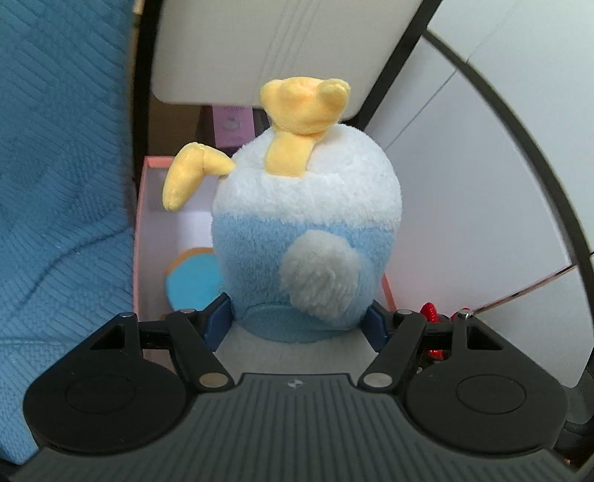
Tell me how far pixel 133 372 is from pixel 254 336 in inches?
2.56

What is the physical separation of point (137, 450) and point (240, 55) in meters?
0.360

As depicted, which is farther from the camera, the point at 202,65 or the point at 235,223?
the point at 202,65

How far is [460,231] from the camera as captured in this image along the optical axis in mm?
399

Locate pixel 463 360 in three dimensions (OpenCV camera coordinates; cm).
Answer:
(4.6, 3.1, 6.6)

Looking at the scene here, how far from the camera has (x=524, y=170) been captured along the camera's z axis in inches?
11.56

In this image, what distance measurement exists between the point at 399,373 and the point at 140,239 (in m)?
0.304

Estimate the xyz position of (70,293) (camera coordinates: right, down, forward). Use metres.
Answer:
(-0.347, 0.063, 0.319)

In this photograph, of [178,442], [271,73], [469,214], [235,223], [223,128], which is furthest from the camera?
[223,128]

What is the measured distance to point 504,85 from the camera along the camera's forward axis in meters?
0.296

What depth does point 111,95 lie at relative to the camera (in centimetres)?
20.4

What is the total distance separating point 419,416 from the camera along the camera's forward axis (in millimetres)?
50

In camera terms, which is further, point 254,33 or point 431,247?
point 431,247

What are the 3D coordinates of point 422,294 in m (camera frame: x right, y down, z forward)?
(0.211, 0.073, 0.457)

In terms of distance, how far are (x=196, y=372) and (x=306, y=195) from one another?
0.070m

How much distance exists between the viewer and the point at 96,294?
34.0cm

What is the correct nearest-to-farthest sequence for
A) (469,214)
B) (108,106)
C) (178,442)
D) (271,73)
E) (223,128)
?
(178,442) < (108,106) < (271,73) < (469,214) < (223,128)

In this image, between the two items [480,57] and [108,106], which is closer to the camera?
[108,106]

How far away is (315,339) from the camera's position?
0.391 feet

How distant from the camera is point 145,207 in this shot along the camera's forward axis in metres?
0.313

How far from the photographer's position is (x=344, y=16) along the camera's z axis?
10.06 inches

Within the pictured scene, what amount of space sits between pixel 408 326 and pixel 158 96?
36.0 cm

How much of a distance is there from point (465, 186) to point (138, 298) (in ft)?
1.566
